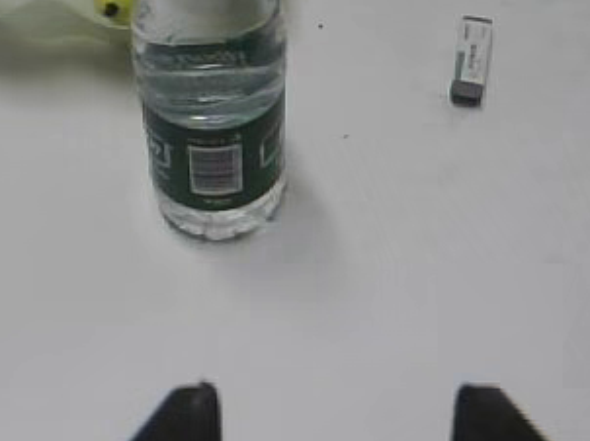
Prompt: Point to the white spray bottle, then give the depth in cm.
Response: I can't see the white spray bottle here.

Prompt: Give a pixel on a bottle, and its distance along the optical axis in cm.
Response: <206, 57>, 33.5 cm

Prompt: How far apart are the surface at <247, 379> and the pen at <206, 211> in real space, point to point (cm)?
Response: I don't see any pen in this image.

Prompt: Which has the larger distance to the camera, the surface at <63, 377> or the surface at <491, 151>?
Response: The surface at <491, 151>.

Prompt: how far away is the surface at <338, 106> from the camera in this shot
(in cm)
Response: 47.2 cm.

